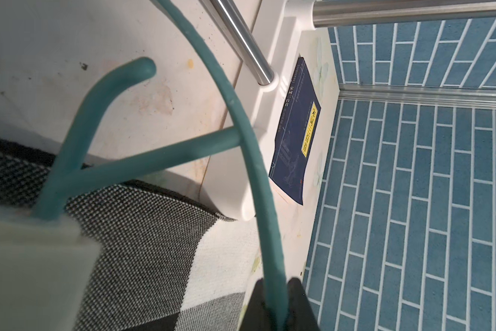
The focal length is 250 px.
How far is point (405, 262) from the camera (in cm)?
57.2
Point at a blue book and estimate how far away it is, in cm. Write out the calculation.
Position in the image: (299, 112)
Endpoints: (285, 192), (308, 70)
Size in pixels = √((308 - 285)² + (192 - 70)²) = 124 px
Real size ≈ 18.5 cm
Depth = focal length · real size / size in pixels = 250 · 18.5 / 124 = 37.3 cm
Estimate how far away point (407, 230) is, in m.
0.59
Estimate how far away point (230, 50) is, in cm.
22.4
